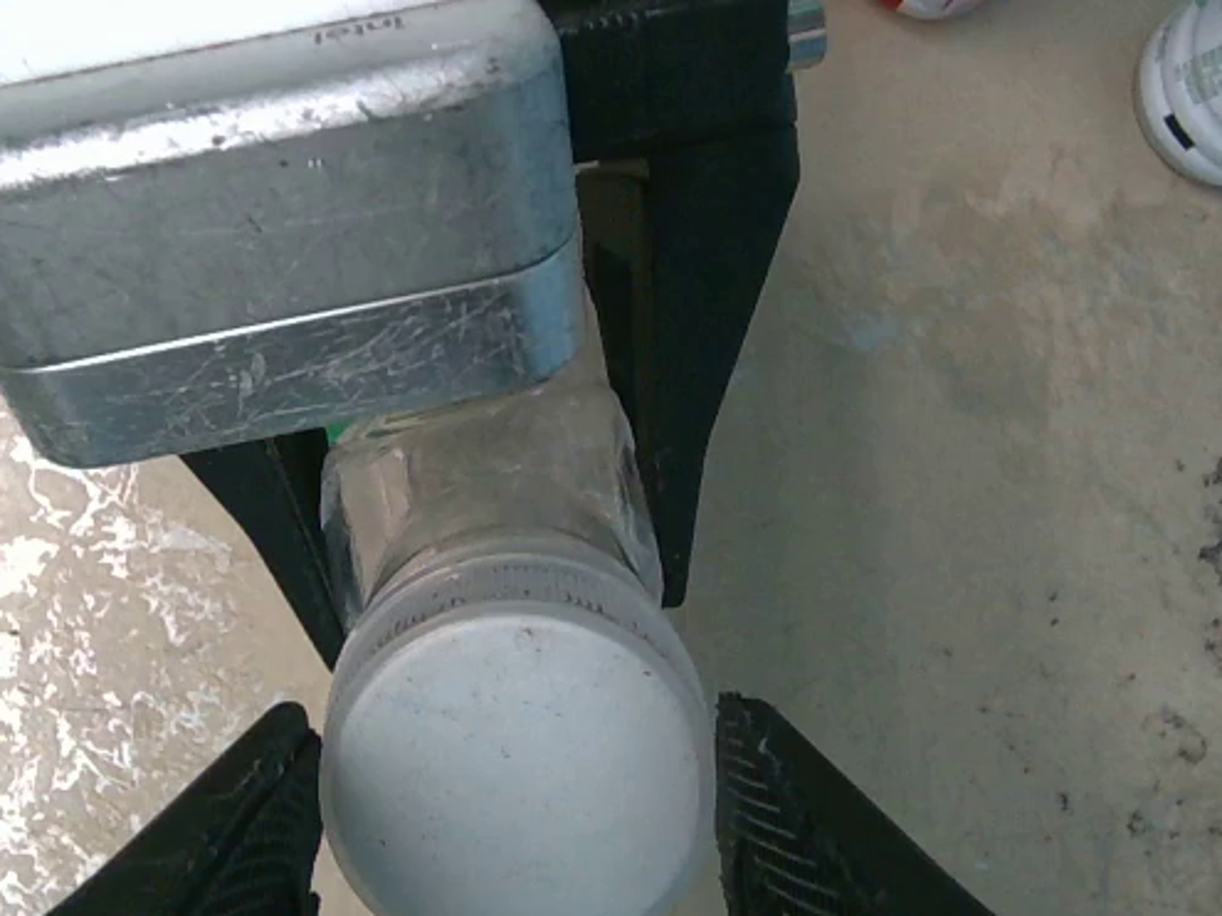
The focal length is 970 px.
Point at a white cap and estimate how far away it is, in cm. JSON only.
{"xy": [519, 769], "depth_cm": 8.9}
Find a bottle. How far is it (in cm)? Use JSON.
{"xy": [1210, 85], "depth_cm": 29.5}
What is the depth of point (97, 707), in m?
0.25
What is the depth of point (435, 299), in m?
0.06
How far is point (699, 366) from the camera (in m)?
0.13
